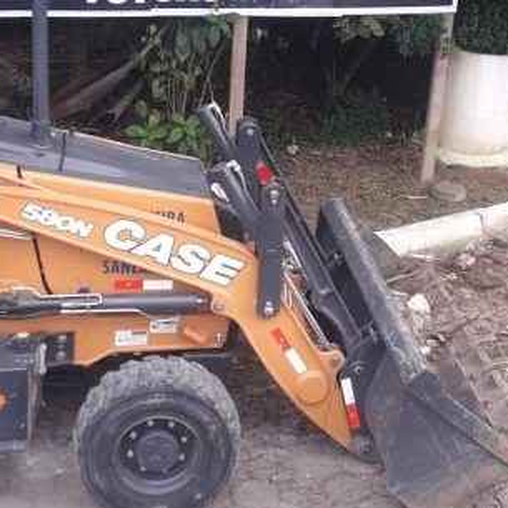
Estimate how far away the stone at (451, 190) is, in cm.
990.6
